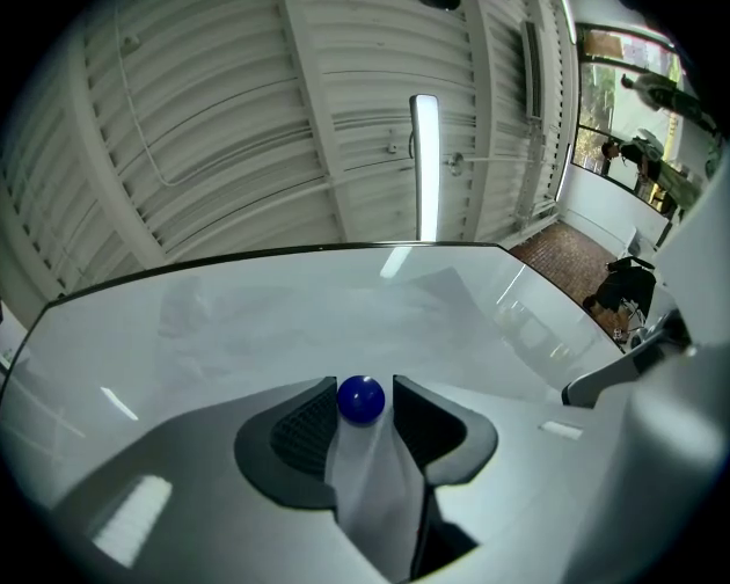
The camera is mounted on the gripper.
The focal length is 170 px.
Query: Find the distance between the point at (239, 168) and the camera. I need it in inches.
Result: 35.0 in
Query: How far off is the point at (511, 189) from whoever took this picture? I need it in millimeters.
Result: 1900 mm
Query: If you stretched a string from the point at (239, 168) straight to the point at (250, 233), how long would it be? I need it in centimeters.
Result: 49.8 cm
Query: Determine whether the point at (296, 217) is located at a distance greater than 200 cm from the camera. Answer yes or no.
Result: no
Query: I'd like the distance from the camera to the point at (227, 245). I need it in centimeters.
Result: 117.0 cm
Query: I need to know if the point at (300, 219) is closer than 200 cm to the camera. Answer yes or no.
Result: yes
